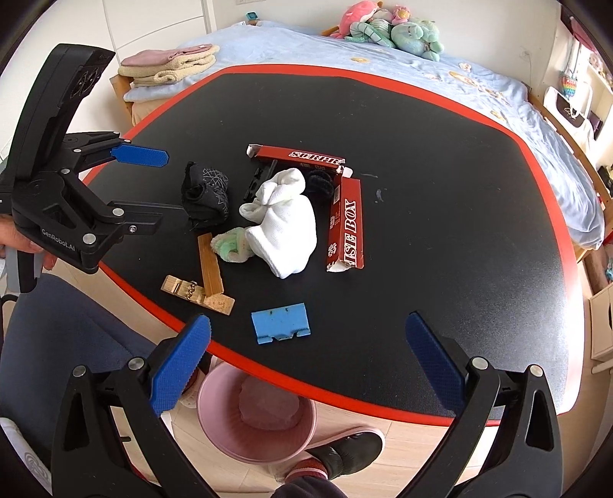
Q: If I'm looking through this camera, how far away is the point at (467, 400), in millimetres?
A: I'd say 50 mm.
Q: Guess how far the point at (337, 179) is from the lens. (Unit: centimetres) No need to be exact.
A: About 19 cm from the camera.
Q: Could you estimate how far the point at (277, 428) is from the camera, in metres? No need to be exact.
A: It's about 0.42 m away.
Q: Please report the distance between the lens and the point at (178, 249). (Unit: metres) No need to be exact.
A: I'd say 0.17 m.
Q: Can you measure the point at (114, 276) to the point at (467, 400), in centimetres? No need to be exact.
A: I'd say 25 cm.
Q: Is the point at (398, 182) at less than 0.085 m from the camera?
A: No.
